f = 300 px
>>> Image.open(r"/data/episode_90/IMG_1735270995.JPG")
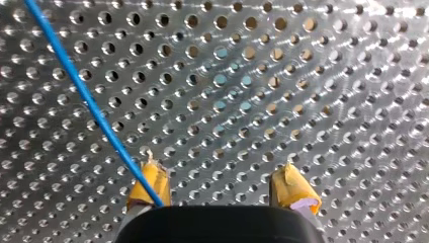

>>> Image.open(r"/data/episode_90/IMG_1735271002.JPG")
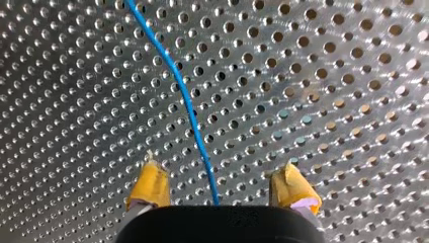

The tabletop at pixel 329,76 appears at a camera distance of 24.2 centimeters.
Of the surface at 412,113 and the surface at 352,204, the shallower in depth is the surface at 412,113.
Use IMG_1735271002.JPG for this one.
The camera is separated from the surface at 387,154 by 25.0 centimeters.
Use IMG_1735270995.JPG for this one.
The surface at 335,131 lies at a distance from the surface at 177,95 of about 12.4 centimeters.
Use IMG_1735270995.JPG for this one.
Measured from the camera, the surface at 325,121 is 23.2 centimeters away.
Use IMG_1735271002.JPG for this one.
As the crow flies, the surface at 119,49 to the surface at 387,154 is 25.3 centimeters.
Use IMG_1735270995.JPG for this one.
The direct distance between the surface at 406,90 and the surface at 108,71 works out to 21.7 centimeters.
